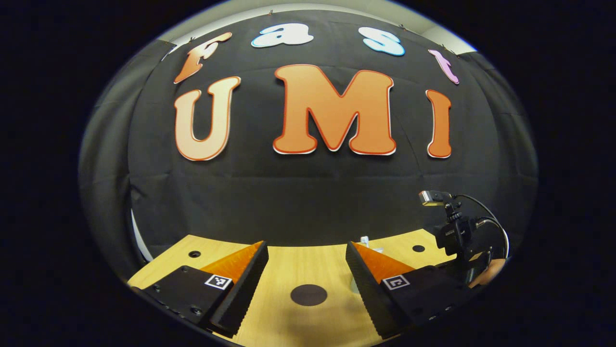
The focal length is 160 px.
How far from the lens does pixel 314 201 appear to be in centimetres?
47.1

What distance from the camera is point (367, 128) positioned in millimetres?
414

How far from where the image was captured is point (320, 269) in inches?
15.08

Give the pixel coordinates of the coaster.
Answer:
[308, 295]

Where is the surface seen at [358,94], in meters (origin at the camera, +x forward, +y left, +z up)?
(0.392, -0.157, 0.282)

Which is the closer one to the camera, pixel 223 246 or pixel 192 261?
pixel 192 261

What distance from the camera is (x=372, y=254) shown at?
0.107 metres

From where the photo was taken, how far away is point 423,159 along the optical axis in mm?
437

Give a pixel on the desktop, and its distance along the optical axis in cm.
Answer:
(288, 269), 38.8 cm

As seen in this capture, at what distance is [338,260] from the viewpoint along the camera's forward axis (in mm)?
426

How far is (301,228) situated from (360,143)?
14.39 inches

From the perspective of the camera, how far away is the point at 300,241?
51.4 cm

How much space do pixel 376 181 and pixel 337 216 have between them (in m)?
0.178

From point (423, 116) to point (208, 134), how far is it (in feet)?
2.490

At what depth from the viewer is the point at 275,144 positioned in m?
0.425

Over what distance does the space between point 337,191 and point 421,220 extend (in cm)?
43.9

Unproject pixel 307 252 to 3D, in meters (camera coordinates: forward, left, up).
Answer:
(0.483, -0.002, -0.310)
